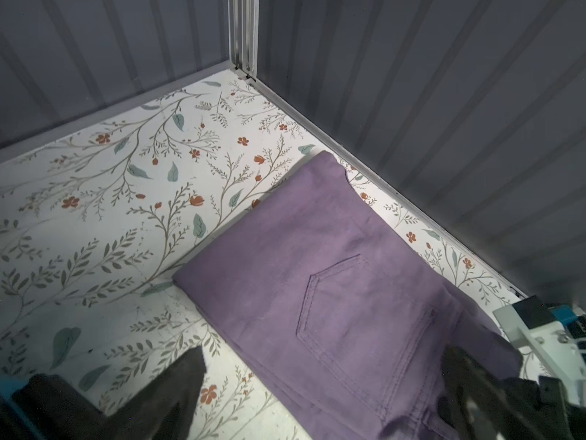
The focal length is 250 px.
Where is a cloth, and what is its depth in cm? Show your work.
Pixel: (333, 309)
Opposite edges: (273, 392), (422, 259)
Size in the image = sqrt((422 - 273)^2 + (392 - 259)^2) = 200 px
Physical size: about 23.7 cm
Depth = focal length * physical size / size in the image = 250 * 23.7 / 200 = 29.6 cm
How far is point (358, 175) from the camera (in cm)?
40.7
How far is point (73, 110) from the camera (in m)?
0.337
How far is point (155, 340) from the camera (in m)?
0.238
